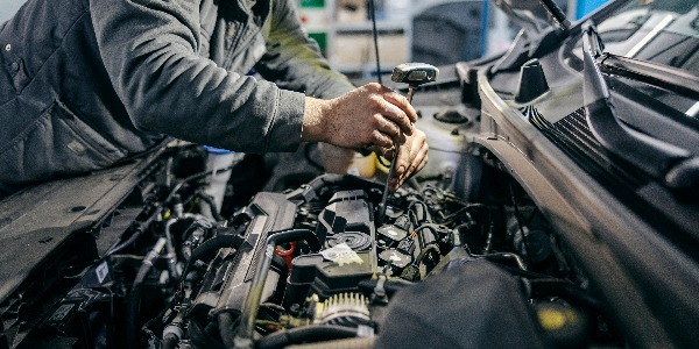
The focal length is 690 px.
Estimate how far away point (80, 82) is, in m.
1.139
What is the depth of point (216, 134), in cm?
99.0
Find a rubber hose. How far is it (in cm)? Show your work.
Pixel: (216, 246)
Edges: (189, 260), (241, 237)
Size in pixels = √((241 − 189)² + (260 − 237)²) = 57 px
Actual size ≈ 7.9 cm
Depth = focal length × actual size ÷ size in pixels = 690 × 7.9 ÷ 57 = 95.6 cm
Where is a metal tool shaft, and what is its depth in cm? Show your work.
Pixel: (393, 165)
Edges: (379, 223), (411, 85)
Size in pixels = √((411 − 379)² + (223 − 85)²) = 142 px
Actual size ≈ 21.9 cm
Depth = focal length × actual size ÷ size in pixels = 690 × 21.9 ÷ 142 = 106.4 cm
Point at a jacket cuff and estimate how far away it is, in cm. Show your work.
Pixel: (287, 122)
Edges: (281, 150), (294, 92)
Size in pixels = √((294 − 281)² + (150 − 92)²) = 59 px
Actual size ≈ 8.7 cm
Depth = focal length × actual size ÷ size in pixels = 690 × 8.7 ÷ 59 = 101.7 cm
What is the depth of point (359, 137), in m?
1.012
